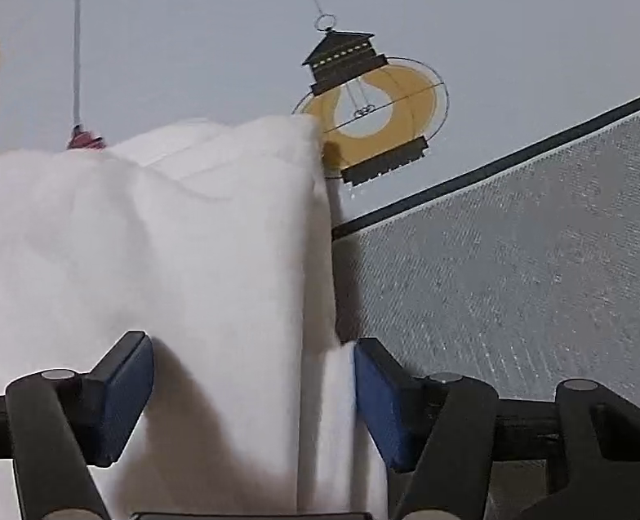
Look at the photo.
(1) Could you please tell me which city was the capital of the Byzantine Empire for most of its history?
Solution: Its capital was Constantinople.
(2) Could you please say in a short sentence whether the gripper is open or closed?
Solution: The gripper is open.
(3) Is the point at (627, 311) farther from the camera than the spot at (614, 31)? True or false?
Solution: False.
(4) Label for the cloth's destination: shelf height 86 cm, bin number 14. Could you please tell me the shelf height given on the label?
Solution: The shelf height is 86 cm.
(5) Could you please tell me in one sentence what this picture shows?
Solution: A gripper with dark jaws is positioned around a folded white cloth, with a pale surface printed with a black and yellow lantern and a grey textured area behind it.
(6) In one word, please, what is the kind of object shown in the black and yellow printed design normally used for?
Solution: Lighting
